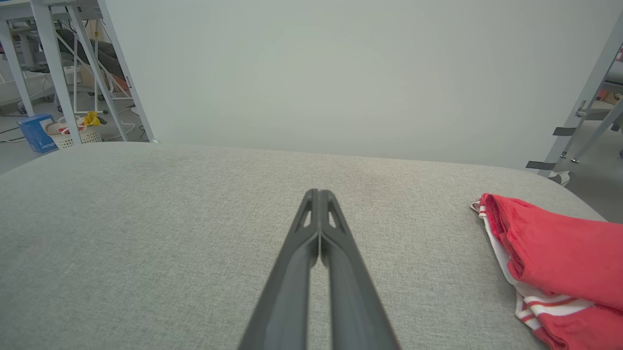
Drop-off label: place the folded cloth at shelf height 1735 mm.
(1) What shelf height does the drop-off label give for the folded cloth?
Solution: The label gives a shelf height of 1735 mm.
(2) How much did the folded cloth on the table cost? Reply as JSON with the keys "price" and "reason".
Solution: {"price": null, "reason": "The photo doesn't show what the cloth cost."}
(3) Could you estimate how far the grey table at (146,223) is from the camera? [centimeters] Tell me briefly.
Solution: Looks like 29.8 centimeters.
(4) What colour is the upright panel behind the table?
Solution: White
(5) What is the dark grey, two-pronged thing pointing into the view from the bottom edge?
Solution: The robot's gripper fingers
